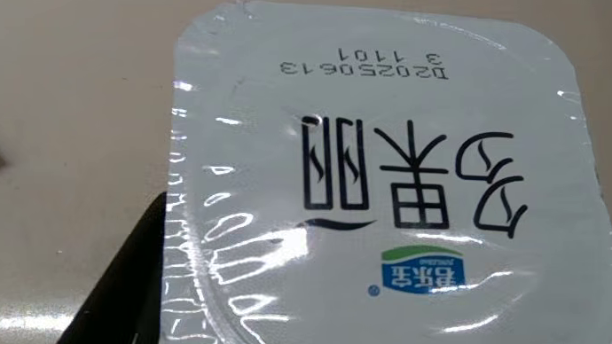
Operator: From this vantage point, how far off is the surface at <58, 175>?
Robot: Its depth is about 5.5 in.
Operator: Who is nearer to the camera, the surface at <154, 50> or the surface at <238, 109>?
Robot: The surface at <238, 109>.
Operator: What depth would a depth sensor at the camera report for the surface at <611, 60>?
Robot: About 7.3 in.
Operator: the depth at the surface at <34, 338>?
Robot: The camera is 4.7 in from the surface at <34, 338>.
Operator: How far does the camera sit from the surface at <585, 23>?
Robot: I'd say 7.5 in.
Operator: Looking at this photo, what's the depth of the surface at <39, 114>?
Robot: Maybe 5.8 in.
